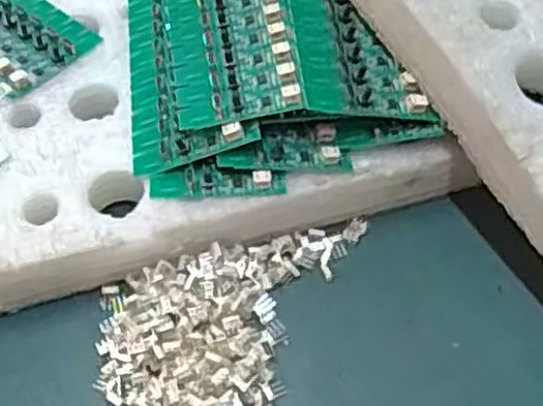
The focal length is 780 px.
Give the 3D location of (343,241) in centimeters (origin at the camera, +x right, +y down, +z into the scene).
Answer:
(3.4, 1.8, 37.4)

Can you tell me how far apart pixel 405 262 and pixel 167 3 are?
0.185 m

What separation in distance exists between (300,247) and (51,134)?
0.133 metres

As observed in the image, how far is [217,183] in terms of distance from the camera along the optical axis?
0.355m

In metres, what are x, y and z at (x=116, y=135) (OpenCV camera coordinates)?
(-0.076, -0.033, 0.377)

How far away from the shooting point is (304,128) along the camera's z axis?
36.5cm

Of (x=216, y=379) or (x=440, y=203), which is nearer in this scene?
(x=216, y=379)

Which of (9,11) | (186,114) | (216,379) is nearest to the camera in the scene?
(216,379)

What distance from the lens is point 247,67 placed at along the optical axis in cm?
36.6

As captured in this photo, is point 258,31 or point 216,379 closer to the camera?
point 216,379

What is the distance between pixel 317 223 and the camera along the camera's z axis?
374 millimetres

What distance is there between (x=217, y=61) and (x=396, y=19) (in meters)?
0.084

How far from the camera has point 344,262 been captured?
0.370m

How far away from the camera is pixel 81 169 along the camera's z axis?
1.197 feet

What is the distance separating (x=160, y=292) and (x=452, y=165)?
0.149m

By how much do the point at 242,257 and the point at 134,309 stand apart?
0.184ft

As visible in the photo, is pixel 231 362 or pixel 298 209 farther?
pixel 298 209

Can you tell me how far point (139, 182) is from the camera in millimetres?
356

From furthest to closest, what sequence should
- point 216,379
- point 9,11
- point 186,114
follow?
point 9,11 > point 186,114 > point 216,379

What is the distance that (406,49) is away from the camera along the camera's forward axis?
1.167ft

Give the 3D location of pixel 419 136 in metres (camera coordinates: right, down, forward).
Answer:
(0.068, -0.031, 0.364)

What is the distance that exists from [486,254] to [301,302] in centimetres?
9.0

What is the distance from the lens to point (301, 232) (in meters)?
0.370
